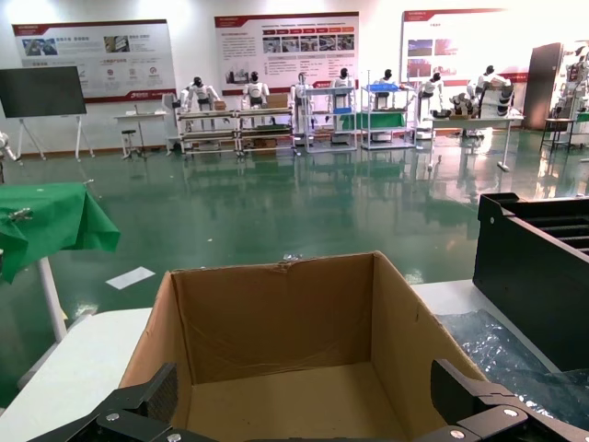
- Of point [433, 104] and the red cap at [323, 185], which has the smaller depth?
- I can't see the red cap here.
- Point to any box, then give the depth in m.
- [276, 322], 0.44 m
